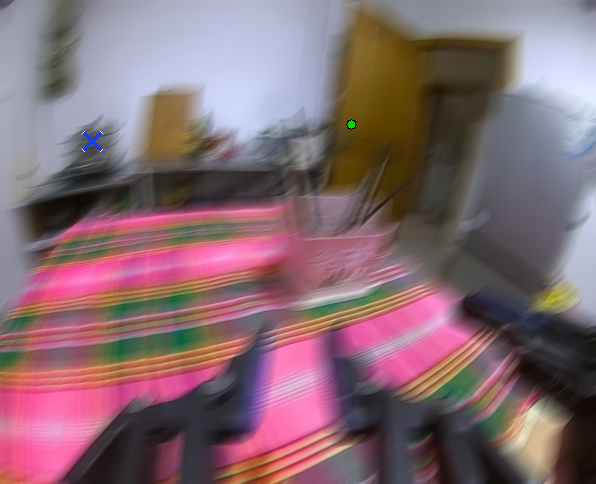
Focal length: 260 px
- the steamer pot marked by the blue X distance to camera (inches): 38.0
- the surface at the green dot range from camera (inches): 61.9
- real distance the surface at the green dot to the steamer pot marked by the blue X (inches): 60.7
